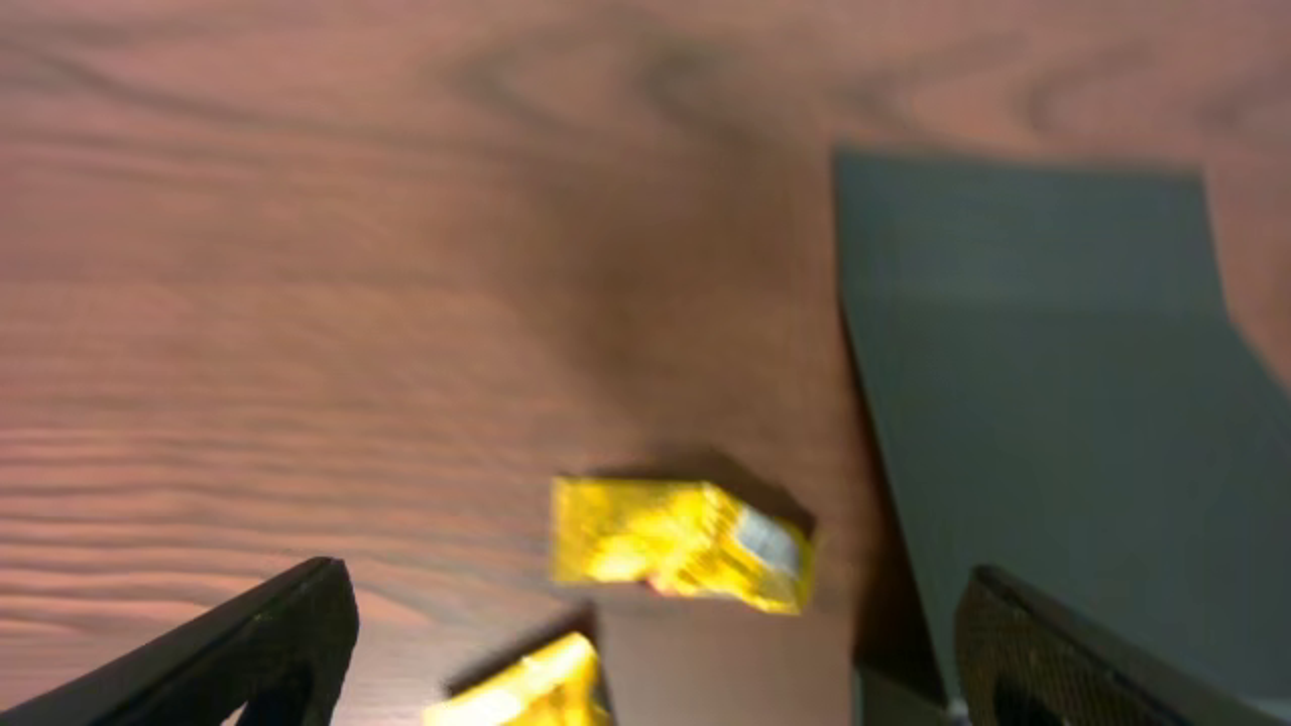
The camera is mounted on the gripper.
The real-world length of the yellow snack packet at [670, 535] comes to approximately 10 cm.
